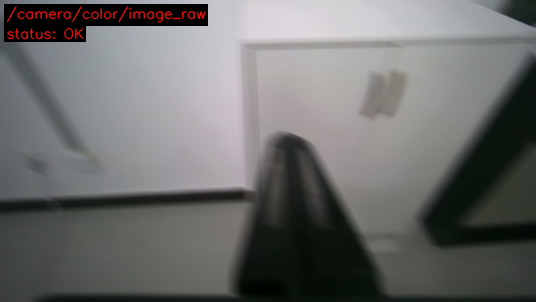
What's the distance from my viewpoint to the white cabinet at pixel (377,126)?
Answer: 65 cm
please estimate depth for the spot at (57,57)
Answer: 79 cm
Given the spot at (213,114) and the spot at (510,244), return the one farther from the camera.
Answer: the spot at (510,244)
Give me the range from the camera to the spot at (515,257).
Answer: 112 cm
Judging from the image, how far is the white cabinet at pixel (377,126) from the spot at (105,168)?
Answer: 102 cm
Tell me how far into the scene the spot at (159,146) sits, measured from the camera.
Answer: 104 cm
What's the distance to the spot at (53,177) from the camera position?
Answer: 111 cm
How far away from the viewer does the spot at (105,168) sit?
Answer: 110 cm
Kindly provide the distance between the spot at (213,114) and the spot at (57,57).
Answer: 47 cm
